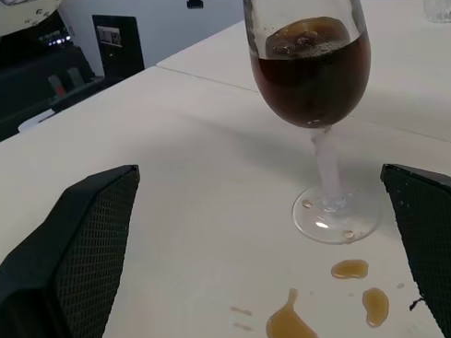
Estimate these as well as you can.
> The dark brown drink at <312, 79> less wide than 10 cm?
Yes.
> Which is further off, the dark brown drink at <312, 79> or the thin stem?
The thin stem.
